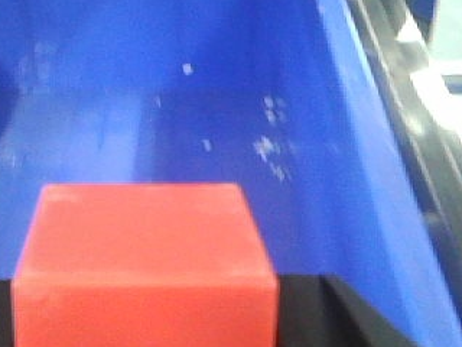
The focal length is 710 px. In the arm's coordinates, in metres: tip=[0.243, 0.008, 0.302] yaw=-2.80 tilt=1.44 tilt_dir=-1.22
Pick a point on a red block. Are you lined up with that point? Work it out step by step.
Red block: at (145, 286)
Where the gripper would land if lowered vertically: (139, 310)
Error right in the picture: about 0.002 m
Error up in the picture: about -0.022 m (measured parallel to the ground, though from here the point appears above the landing spot)
Picture right, in the arm's axes = (cos(yaw), sin(yaw)) = (cos(-2.80), sin(-2.80)) = (-0.942, -0.335)
Picture up, in the arm's axes = (-sin(yaw), cos(yaw)) = (0.335, -0.942)
Move = error right * picture right + error up * picture up = 0.002 * (-0.942, -0.335) + (-0.022) * (0.335, -0.942) = (-0.009, 0.020) m
Goal = tip + move = (0.243, 0.008) + (-0.009, 0.020) = (0.234, 0.028) m
Length of the move = sqrt((-0.009)^2 + 0.020^2) = 0.022 m
Lined up (within 0.02 m)? 0.022 >= 0.02, so no
